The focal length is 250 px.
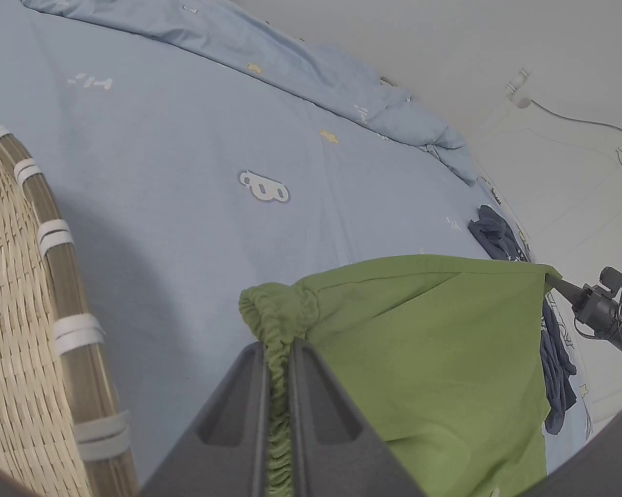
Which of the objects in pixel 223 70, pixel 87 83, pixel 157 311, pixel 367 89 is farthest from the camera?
pixel 367 89

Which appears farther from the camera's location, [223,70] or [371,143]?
[371,143]

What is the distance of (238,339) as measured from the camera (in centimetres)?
14.6

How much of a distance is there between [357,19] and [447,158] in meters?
0.98

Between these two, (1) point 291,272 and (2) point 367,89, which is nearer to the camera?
(1) point 291,272

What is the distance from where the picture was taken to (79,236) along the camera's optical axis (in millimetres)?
113

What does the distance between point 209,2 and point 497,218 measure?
0.87 m

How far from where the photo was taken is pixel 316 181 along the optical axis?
281 mm

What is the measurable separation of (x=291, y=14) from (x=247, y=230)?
1.41 metres

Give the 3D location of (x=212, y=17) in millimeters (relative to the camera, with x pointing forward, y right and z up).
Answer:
(326, -173, 426)

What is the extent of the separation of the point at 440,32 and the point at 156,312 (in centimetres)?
182.7

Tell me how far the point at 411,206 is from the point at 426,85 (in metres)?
1.54

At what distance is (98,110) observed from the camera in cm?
15.8

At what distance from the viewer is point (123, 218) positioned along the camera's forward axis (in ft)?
0.45

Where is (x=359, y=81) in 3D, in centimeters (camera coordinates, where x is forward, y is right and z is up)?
(51.3, 12.5, 38.8)

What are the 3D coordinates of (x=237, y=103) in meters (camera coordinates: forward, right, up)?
(0.283, -0.092, 0.186)

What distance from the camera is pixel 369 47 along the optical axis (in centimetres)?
116.1

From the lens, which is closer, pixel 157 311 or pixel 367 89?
pixel 157 311

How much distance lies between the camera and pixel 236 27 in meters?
0.34

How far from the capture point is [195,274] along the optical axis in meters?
0.15

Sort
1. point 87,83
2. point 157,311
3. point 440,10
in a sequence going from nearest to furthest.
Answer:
point 157,311, point 87,83, point 440,10

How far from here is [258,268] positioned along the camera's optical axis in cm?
18.0

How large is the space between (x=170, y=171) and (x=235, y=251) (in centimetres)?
8.6
